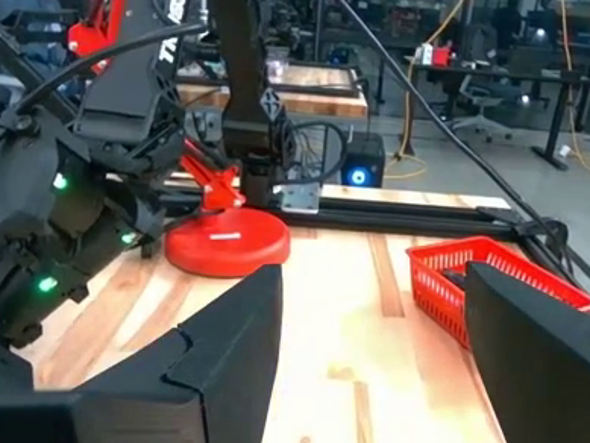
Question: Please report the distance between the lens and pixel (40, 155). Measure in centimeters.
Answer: That's 29.0 centimeters.

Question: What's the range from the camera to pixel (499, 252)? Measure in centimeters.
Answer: Estimated at 52.5 centimeters.

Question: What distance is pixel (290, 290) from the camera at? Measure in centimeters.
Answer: The camera is 52.9 centimeters from pixel (290, 290).

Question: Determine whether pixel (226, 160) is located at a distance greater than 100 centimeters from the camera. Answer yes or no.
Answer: no

